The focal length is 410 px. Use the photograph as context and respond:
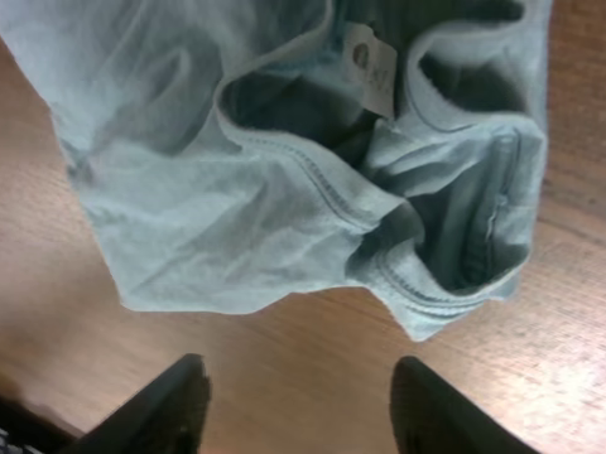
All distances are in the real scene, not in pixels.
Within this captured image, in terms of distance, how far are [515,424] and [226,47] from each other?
21.5cm

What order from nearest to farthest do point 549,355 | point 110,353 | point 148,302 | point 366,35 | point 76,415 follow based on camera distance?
point 366,35 < point 549,355 < point 148,302 < point 110,353 < point 76,415

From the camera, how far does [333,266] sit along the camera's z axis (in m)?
0.145

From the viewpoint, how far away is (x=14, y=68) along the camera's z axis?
0.762 ft

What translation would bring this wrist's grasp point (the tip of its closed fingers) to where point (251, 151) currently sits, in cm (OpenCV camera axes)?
(-1.6, -6.0, 4.3)

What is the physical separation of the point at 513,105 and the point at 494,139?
13 millimetres

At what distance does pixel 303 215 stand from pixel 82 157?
0.428ft

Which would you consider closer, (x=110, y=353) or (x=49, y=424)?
(x=110, y=353)

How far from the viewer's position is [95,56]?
0.493 feet

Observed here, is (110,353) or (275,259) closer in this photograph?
(275,259)

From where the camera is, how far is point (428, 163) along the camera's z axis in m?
0.140

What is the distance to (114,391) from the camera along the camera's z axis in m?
0.314

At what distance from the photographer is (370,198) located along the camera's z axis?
0.132 metres

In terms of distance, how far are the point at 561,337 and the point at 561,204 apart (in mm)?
61

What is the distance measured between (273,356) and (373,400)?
0.061 metres

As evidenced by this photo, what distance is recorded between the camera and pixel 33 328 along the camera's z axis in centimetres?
32.1

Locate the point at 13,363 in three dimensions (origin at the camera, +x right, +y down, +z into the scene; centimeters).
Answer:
(-25.4, 12.0, 35.3)

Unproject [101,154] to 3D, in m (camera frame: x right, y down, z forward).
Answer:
(-0.081, -0.029, 0.164)

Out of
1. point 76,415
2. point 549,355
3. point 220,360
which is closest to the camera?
point 549,355

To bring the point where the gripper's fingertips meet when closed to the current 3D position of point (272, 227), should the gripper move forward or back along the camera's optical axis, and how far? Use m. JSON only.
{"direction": "forward", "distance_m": 0.050}

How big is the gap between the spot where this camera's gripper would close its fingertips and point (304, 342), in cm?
13.8

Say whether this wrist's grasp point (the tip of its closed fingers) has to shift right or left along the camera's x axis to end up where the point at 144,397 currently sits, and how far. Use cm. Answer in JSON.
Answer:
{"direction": "left", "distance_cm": 2.6}

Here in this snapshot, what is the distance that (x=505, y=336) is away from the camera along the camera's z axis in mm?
187

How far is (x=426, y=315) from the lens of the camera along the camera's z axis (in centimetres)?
14.6

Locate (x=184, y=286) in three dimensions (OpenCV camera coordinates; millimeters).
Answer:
(-57, 29, 197)

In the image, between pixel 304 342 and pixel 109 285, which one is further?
pixel 109 285

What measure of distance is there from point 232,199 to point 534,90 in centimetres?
11.0
